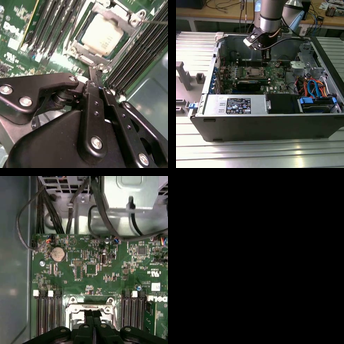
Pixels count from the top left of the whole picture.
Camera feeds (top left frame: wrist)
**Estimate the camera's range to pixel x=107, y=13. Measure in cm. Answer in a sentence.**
The distance between the lens and pixel x=107, y=13 is 16.0 centimeters.

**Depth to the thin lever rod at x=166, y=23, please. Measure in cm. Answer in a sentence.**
From the lens, the thin lever rod at x=166, y=23 is about 13.1 centimeters away.

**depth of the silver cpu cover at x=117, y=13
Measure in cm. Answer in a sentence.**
The photo places the silver cpu cover at x=117, y=13 at a depth of 16.1 centimeters.

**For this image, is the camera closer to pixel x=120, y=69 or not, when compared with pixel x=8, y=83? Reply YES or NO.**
NO

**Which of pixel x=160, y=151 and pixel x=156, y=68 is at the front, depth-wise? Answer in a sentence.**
Looking at pixel x=160, y=151 and pixel x=156, y=68, the camera sits closer to pixel x=160, y=151.

